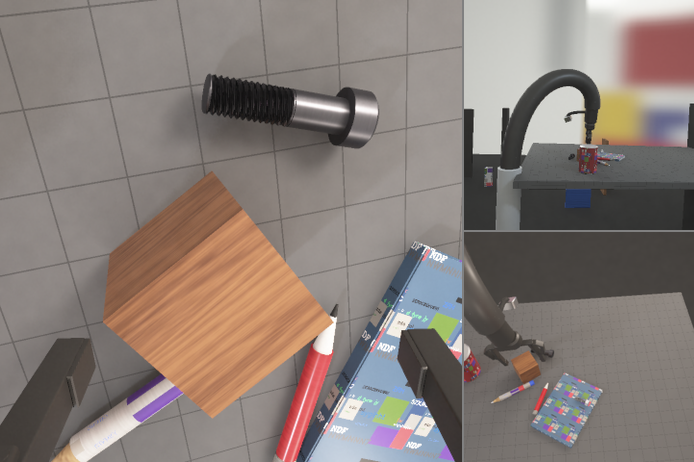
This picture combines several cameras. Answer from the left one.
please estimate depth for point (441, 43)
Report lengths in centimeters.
About 20.4 centimetres
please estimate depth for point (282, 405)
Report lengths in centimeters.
About 25.6 centimetres
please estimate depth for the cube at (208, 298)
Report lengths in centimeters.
About 15.5 centimetres
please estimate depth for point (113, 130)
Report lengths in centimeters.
About 18.7 centimetres
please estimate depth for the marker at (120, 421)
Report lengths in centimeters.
About 22.0 centimetres
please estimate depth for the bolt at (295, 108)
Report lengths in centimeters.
About 17.9 centimetres
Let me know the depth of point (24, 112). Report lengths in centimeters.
About 17.8 centimetres
